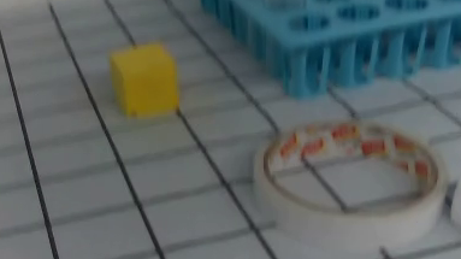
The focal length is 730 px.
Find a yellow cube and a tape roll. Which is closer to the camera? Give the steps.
Yellow cube: pixel (143, 70), depth ≈ 46.1 cm
Tape roll: pixel (319, 224), depth ≈ 34.9 cm
Depths: 34.9 < 46.1
Closer: tape roll
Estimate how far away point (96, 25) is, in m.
0.619
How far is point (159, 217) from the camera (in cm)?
38.5
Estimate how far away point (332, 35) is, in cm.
45.0
